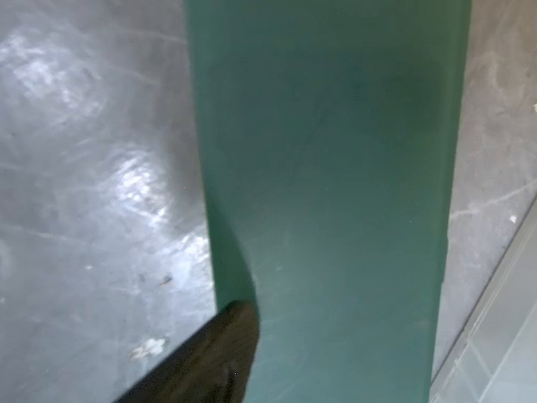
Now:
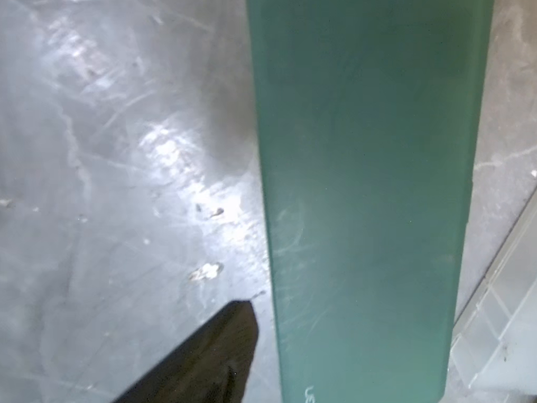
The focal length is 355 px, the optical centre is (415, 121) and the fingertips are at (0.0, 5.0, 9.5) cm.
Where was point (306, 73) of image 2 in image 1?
[261, 133]
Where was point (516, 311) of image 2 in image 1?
[497, 370]
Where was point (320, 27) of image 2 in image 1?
[276, 85]
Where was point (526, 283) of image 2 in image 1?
[507, 338]
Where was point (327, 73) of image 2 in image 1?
[286, 132]
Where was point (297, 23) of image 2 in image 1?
[250, 81]
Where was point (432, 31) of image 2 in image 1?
[401, 85]
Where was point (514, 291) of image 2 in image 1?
[495, 347]
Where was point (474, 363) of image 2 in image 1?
out of view
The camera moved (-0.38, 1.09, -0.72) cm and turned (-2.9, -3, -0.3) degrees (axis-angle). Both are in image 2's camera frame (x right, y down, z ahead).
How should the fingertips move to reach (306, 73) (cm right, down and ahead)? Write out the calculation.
In image 1: (261, 133)
Lens distortion: small
Corrected for the turn = (261, 133) rotated by (2.9, 3, 0.3) degrees = (283, 114)
Disparity in y = 114 - 73 = 41 px
Pixels from centre = 114 - 121 = -7 px
Depth = (focal length * move down - pixels from centre * move ahead) / disparity = (355 * 1.09 - (-7) * (-0.72)) / 41 = (386.95 - 5.04) / 41 = 381.91 / 41 = 9.3 cm
Right of the camera = (x - centre x) * depth / focal length = (306 - 415) * 9.3 / 355 = -2.9 cm
Down from the camera = (y - centre y) * depth / focal length = (73 - 121) * 9.3 / 355 = -1.3 cm
Offset = (right, down, depth) - fingertips = (-2.9, -1.3, 9.3) - (0.0, 5.0, 9.5) = (-2.9, -6.3, -0.2) cm
Would closing now pinch that exact spot? no
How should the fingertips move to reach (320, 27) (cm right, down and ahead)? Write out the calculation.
In image 1: (276, 85)
Lens distortion: small, but non-square pixels can throw off triangulation
Depth by eye: about 9.3 cm
Right of the camera: about -2.5 cm
Down from the camera: about -2.3 cm
Offset = (right, down, depth) - fingertips = (-2.5, -2.3, 9.3) - (0.0, 5.0, 9.5) = (-2.5, -7.3, -0.2) cm
Would closing now pinch that exact spot? no
